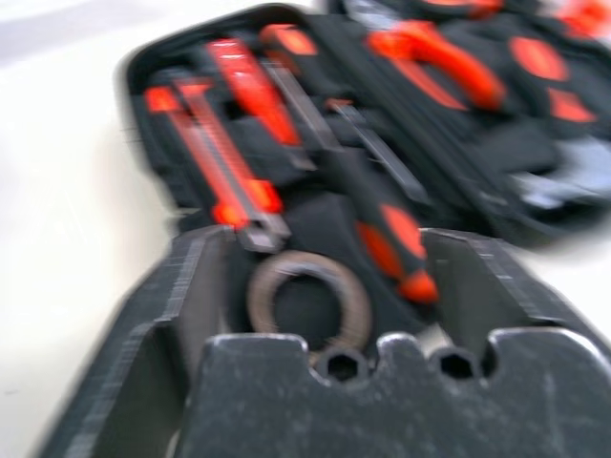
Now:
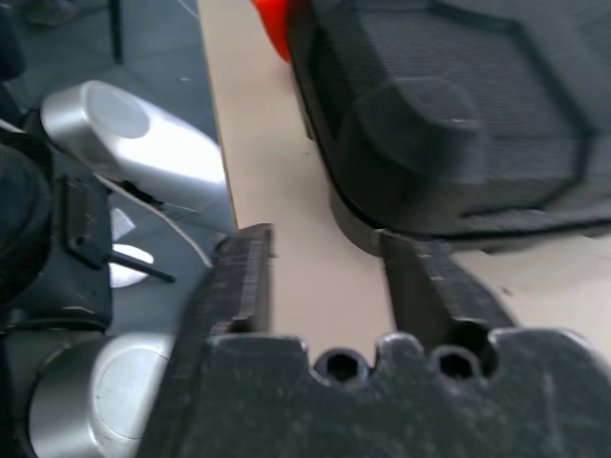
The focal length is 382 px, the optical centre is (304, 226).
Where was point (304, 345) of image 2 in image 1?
on the gripper
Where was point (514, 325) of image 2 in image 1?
on the gripper
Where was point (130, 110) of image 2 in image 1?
out of view
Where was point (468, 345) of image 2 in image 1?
on the gripper
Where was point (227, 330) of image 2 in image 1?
on the gripper
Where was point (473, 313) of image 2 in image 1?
on the gripper
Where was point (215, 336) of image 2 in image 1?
on the gripper
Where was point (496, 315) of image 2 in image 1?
on the gripper
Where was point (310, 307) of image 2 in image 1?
out of view
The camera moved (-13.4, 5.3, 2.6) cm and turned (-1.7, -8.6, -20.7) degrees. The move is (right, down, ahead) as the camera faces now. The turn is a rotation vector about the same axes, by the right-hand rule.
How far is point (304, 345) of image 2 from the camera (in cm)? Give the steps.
Match in image 1: it moves with the camera, so can't triangulate
Estimated depth ≈ 6.3 cm
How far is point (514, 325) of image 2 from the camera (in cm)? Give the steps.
Match in image 1: it moves with the camera, so can't triangulate
Estimated depth ≈ 7.1 cm
